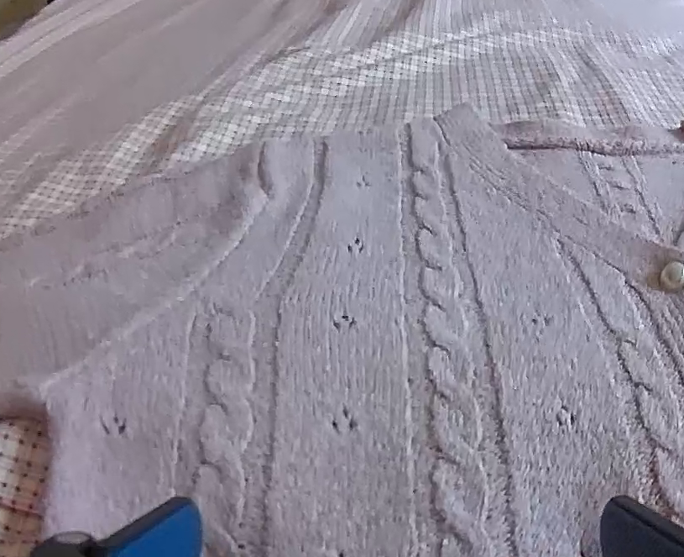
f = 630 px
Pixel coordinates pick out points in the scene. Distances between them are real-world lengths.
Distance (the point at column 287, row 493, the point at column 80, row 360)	4 in.
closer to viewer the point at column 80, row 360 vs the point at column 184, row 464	The point at column 184, row 464.
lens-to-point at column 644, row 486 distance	7 in.
